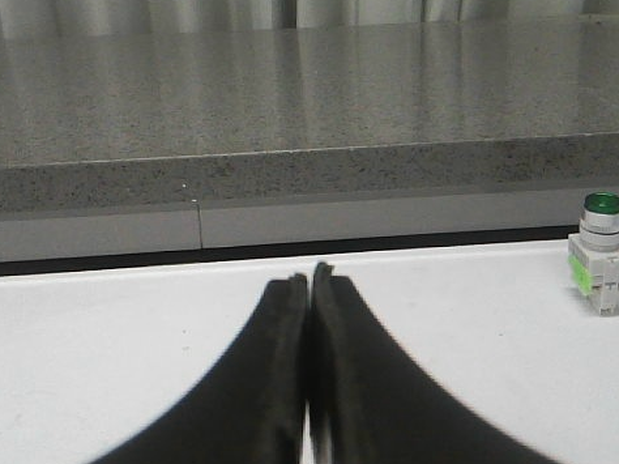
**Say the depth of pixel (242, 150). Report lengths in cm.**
Looks like 50.4 cm.

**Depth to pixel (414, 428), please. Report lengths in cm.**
It's about 7.3 cm away.

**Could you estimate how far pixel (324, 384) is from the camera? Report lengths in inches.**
It's 3.9 in away.

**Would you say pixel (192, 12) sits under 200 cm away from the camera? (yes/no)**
yes

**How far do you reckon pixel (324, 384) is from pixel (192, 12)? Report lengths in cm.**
That's roughly 102.6 cm.

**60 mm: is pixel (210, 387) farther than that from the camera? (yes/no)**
yes

